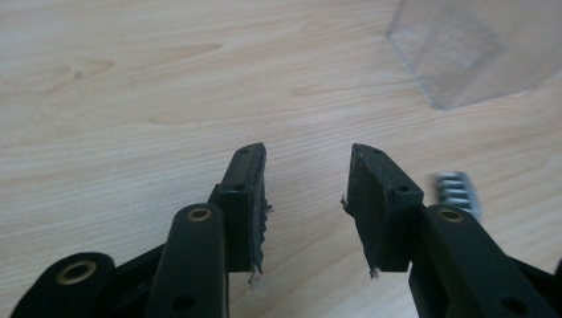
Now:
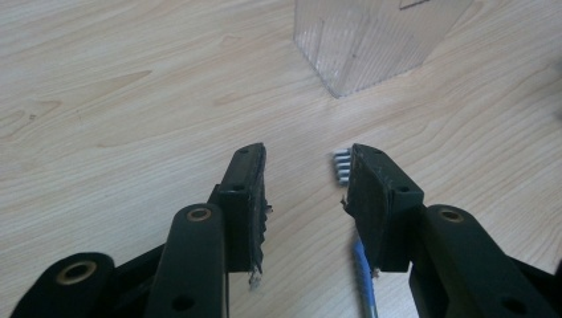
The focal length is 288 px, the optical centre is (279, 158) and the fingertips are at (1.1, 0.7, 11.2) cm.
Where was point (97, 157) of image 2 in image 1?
[147, 133]
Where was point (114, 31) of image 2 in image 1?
out of view
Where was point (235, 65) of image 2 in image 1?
[319, 54]
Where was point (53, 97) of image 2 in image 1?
[106, 57]
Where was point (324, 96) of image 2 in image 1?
[422, 105]
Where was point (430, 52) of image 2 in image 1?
[548, 75]
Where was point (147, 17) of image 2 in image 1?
out of view
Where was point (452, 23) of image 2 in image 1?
out of view
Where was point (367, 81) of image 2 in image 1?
[475, 96]
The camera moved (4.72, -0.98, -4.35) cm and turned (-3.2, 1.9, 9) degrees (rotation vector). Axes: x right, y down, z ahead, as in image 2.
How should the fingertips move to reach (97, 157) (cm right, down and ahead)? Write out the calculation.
Match in image 1: (147, 133)
Lens distortion: small
Without the rotation = (147, 133) rotated by (3.2, -1.9, -9) degrees = (131, 138)
Shift in x = 131 - 97 = 34 px
Pixels from centre = 131 - 279 = -148 px
Depth = (focal length · move right - pixels from centre · move ahead) / shift = (288 · 4.72 - (-148) · (-4.35)) / 34 = (1359.36 - 643.8) / 34 = 715.56 / 34 = 21.0 cm
Right of the camera ≈ -13.4 cm
Down from the camera ≈ -0.1 cm
Offset = (right, down, depth) - fingertips = (-13.4, -0.1, 21.0) - (1.1, 0.7, 11.2) = (-14.5, -0.8, 9.8) cm
Between the fingers? no
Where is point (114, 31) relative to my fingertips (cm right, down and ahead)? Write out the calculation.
Match in image 1: out of view, so can't triangulate
Depth ≈ 25.3 cm
Right of the camera ≈ -14.7 cm
Down from the camera ≈ -11.3 cm
Offset = (right, down, depth) - fingertips = (-14.7, -11.3, 25.3) - (1.1, 0.7, 11.2) = (-15.8, -12.0, 14.1) cm
Between the fingers? no
